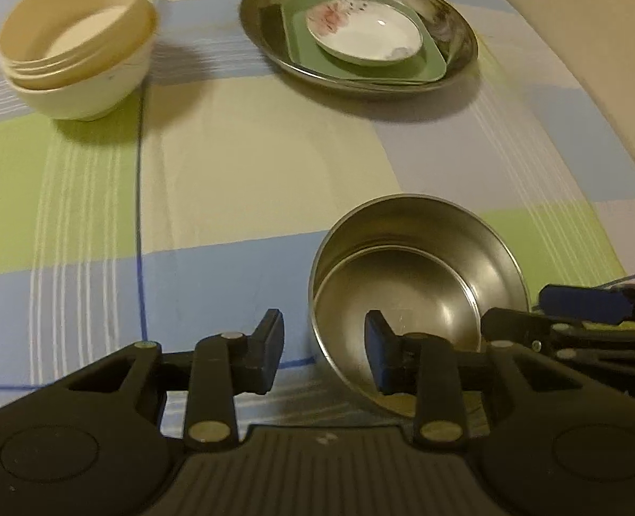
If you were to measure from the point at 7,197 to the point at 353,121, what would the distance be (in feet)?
0.88

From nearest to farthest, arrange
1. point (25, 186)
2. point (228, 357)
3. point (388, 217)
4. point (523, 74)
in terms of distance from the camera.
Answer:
1. point (228, 357)
2. point (388, 217)
3. point (25, 186)
4. point (523, 74)

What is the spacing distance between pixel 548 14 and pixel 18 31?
0.58 metres

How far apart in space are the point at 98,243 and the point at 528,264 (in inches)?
11.16

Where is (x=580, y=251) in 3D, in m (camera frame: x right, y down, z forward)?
(0.202, -0.001, 0.258)

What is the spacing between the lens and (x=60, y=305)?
0.658 feet

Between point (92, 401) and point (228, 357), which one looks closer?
point (92, 401)

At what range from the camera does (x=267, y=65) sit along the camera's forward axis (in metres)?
0.30

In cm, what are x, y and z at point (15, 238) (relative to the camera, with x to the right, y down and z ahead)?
(-20.5, -0.8, 21.1)

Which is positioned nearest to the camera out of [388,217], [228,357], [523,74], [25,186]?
[228,357]

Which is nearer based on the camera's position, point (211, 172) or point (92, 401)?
point (92, 401)

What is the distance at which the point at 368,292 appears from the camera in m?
0.20

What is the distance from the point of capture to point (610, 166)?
305mm

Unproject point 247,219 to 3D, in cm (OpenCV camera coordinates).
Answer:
(-4.3, -2.3, 23.9)

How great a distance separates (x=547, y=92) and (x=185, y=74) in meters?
0.36

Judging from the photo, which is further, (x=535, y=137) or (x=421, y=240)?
(x=535, y=137)

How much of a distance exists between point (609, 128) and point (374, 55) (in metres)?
0.28

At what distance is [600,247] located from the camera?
0.26 meters

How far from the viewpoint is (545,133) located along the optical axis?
0.31 metres

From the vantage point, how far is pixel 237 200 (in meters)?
0.24

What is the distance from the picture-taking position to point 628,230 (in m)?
0.27

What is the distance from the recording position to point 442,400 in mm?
73

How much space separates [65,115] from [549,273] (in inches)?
14.01
